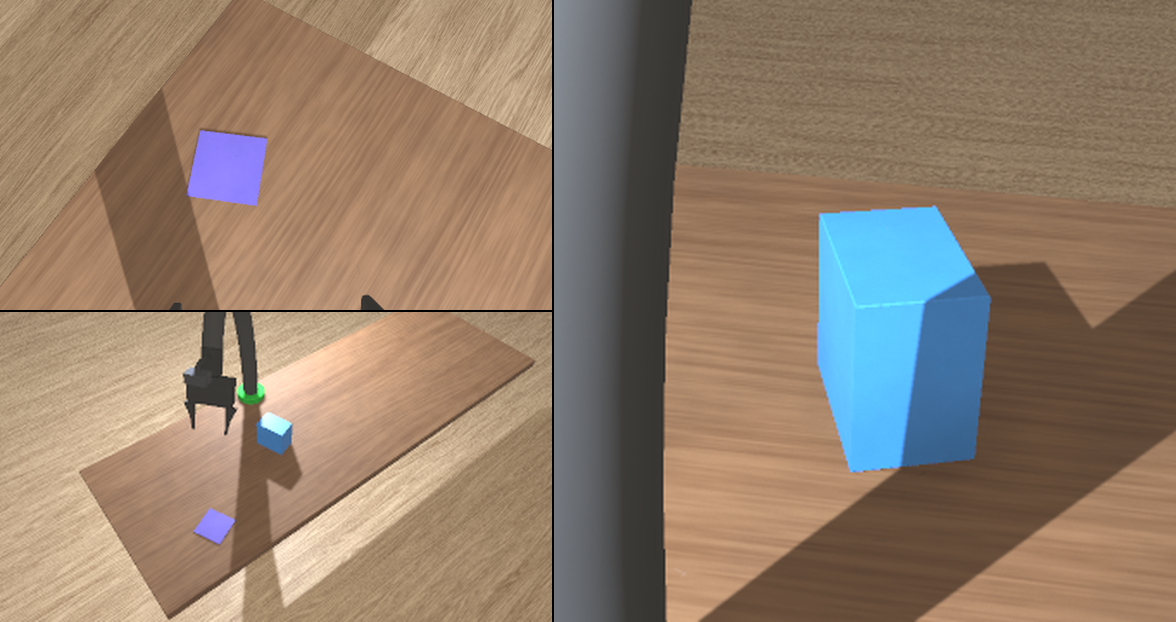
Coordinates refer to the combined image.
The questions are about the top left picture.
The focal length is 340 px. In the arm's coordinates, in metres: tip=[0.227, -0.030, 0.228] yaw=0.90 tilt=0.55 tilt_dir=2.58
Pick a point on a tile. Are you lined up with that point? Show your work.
Tile: pixel (227, 168)
Spot straight below the gripper: (272, 293)
Error right in the picture ≈ -0.042 m
Error up in the picture ≈ 0.135 m
Picture right, in the arm's axes = (cos(yaw), sin(yaw)) = (cos(0.90), sin(0.90)) = (0.622, 0.783)
Picture up, in the arm's axes = (-sin(yaw), cos(yaw)) = (-0.783, 0.622)
Move = error right * picture right + error up * picture up = -0.042 * (0.622, 0.783) + 0.135 * (-0.783, 0.622) = (-0.132, 0.051) m
Target = tip + move = (0.227, -0.030) + (-0.132, 0.051) = (0.095, 0.021) m
Length of the move = sqrt((-0.132)^2 + 0.051^2) = 0.142 m
Lined up (within 0.02 m)? 0.142 >= 0.02, so no
